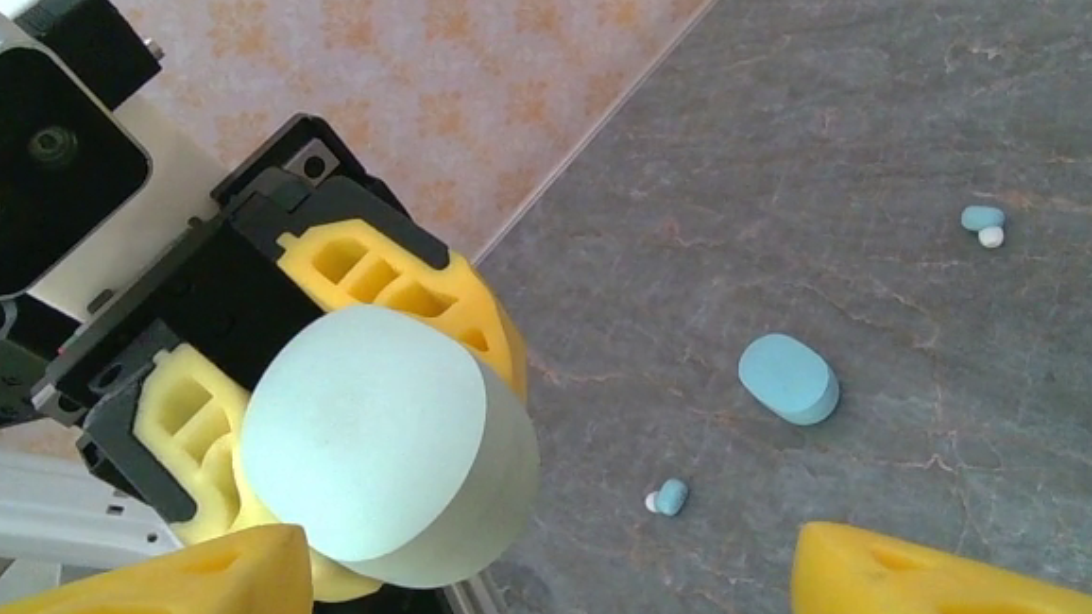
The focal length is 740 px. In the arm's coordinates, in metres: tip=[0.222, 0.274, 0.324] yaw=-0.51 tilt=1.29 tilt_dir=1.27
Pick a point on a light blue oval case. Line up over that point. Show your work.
Light blue oval case: pixel (788, 378)
Spot straight below the gripper: below the picture
Error right in the picture ≈ -0.036 m
Error up in the picture ≈ 0.208 m
Picture right, in the arm's axes = (cos(yaw), sin(yaw)) = (cos(-0.51), sin(-0.51)) = (0.873, -0.488)
Picture up, in the arm's axes = (-sin(yaw), cos(yaw)) = (0.488, 0.873)
Move = error right × picture right + error up × picture up = -0.036 × (0.873, -0.488) + 0.208 × (0.488, 0.873) = (0.070, 0.199) m
New position = tip + move = (0.222, 0.274) + (0.070, 0.199) = (0.292, 0.473) m
Distance to move = √(0.070² + 0.199²) = 0.211 m
Lined up before moving (within 0.02 m)? 0.211 ≥ 0.02, so no
